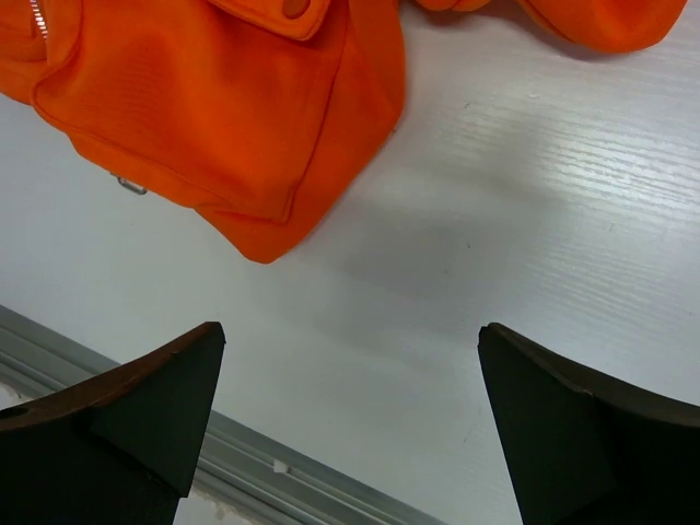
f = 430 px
Query: Tell me the distance between the camera and the surface at (302,105). No need to be exact. Reply in plain English.
Result: 0.22m.
Query: Tell me the distance between the camera and the surface at (191,371). No need to be exact. Reply in plain English.
Result: 0.12m.
Query: Tell me the distance between the camera and the surface at (525,57). No need to be exact. Reply in plain English.
Result: 0.21m.
Query: Tell me the distance between the camera and the surface at (553,238). No need to be exact. Reply in plain English.
Result: 0.23m.
Query: Tell me the distance between the camera and the surface at (126,91). No need to be exact. Reply in plain English.
Result: 0.22m.
